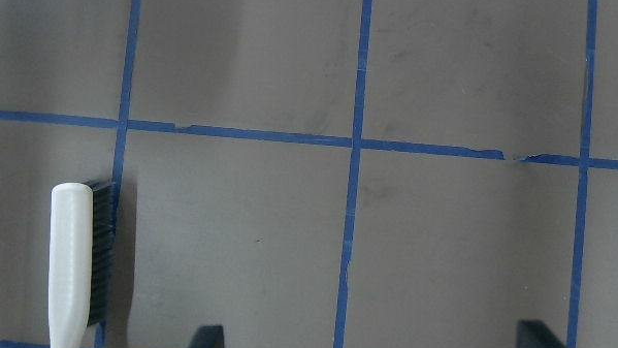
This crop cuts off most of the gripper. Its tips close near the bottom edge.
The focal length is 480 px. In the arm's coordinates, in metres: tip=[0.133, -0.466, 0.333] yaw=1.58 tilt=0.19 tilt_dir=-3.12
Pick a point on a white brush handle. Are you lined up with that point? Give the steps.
White brush handle: at (72, 206)
Spot straight below the gripper: (347, 247)
Gap right in the image ~ -0.255 m
Gap up in the image ~ 0.047 m
Image right, in the arm's axes = (cos(yaw), sin(yaw)) = (cos(1.58), sin(1.58)) = (-0.009, 1.000)
Image up, in the arm's axes = (-sin(yaw), cos(yaw)) = (-1.000, -0.009)
Move = gap right * image right + gap up * image up = -0.255 * (-0.009, 1.000) + 0.047 * (-1.000, -0.009) = (-0.045, -0.255) m
Target = tip + move = (0.133, -0.466) + (-0.045, -0.255) = (0.088, -0.721) m
Length of the move = sqrt((-0.045)**2 + (-0.255)**2) = 0.259 m
Lined up (within 0.02 m)? 0.259 >= 0.02, so no
